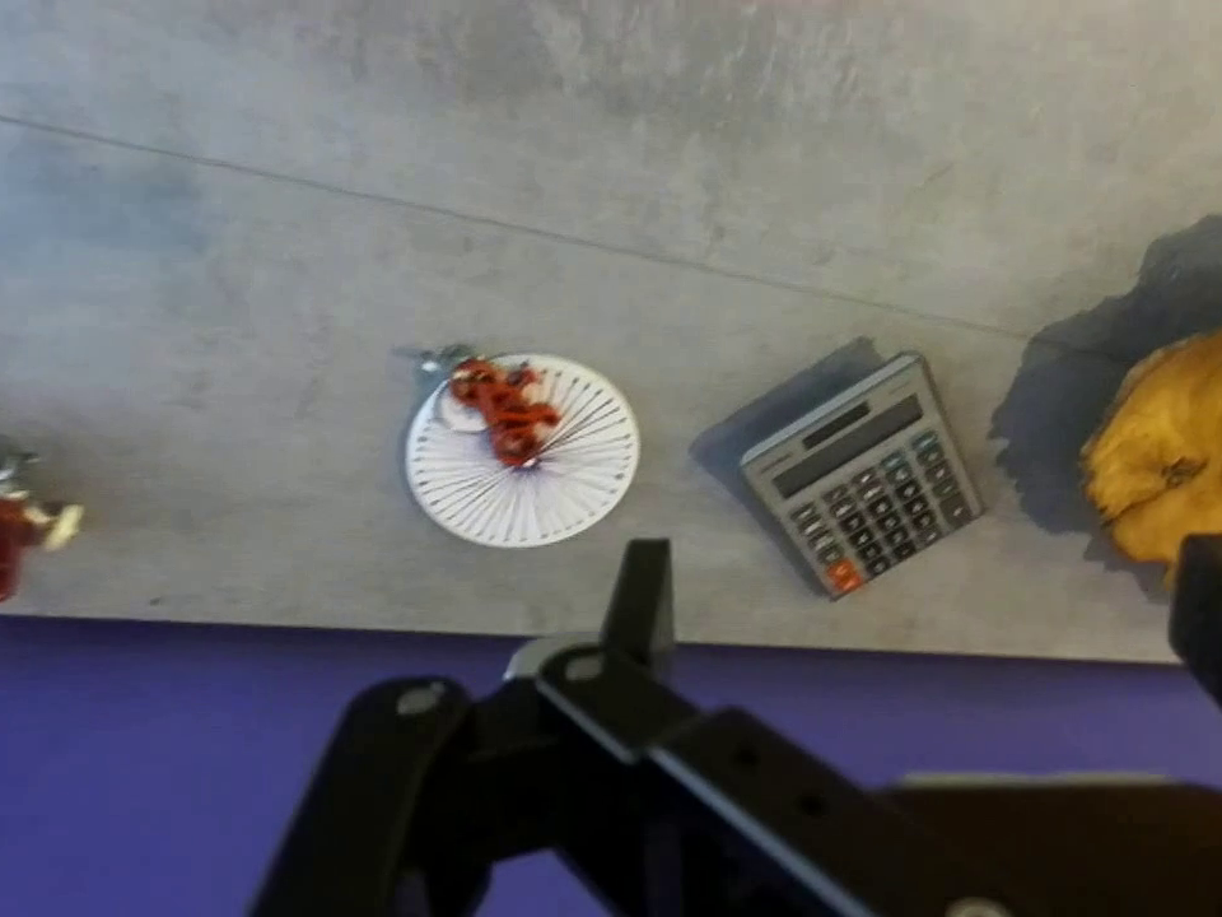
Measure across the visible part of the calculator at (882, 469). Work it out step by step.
Actual size ≈ 10.1 cm
Edge pixels: (783, 533), (947, 429)
Apparent size = sqrt((947 - 783)^2 + (533 - 429)^2) = 194 px
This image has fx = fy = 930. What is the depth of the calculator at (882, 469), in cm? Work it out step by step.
Depth = focal length * actual size / apparent size = 930 * 10.1 / 194 = 48.4 cm
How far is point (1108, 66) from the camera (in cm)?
40.7
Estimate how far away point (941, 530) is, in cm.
53.4
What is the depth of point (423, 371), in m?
0.401
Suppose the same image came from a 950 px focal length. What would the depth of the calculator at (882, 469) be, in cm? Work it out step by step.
Depth = focal length * actual size / apparent size = 950 * 10.1 / 194 = 49.5 cm
